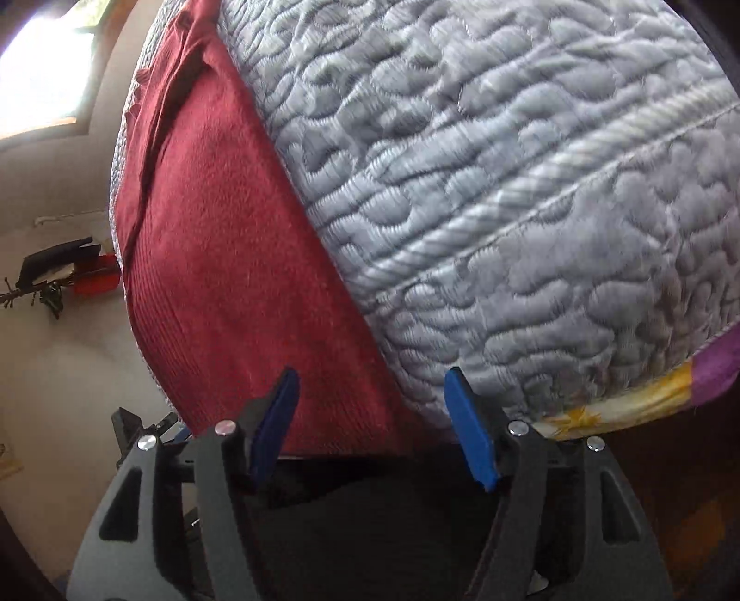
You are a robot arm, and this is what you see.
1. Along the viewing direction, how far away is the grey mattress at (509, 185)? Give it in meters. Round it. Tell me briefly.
Maybe 0.10 m.
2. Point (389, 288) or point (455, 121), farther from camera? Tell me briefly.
Point (389, 288).
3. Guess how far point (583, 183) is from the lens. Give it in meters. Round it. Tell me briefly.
About 0.08 m from the camera.
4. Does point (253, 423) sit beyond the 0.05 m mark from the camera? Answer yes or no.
yes
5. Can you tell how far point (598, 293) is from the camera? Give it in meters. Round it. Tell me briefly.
0.10 m from the camera.
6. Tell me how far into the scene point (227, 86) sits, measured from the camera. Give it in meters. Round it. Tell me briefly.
About 0.15 m from the camera.
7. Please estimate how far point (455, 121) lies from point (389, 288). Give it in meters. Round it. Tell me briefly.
It's about 0.09 m.
